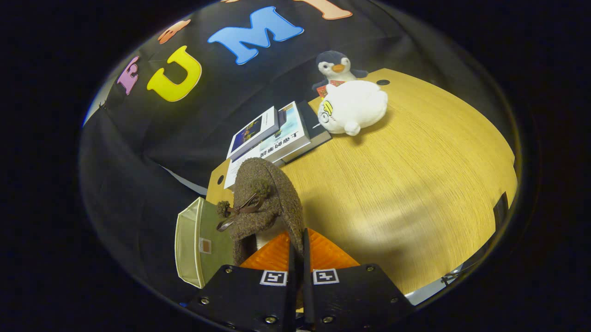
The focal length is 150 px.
Q1. Quick one: depth of the pale green storage box at (198, 240) in centimetres?
A1. 24.1 cm

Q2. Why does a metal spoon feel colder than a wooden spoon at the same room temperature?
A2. Metal conducts heat away from the hand more quickly than wood does.

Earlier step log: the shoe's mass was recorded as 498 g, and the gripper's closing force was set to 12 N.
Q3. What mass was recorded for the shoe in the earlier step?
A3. The recorded mass of the shoe was 498 g.

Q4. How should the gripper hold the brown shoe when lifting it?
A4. Grip it gently but firmly, without crushing it.

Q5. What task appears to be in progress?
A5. The gripper appears to be handling a brown shoe at the table.

Q6. Depth reading at the spot at pixel (224, 233) in centimetres?
A6. 31.4 cm

Q7. I'm trying to tell which is farther from the camera, the spot at pixel (348, 226) or the penguin plush at (334, 66).
A7. The penguin plush at (334, 66)

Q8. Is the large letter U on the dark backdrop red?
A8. No, the letter U is yellow.

Q9. Pick the farther one: the brown felt shoe at (265, 202) or the wooden table at (415, 185).
A9. The wooden table

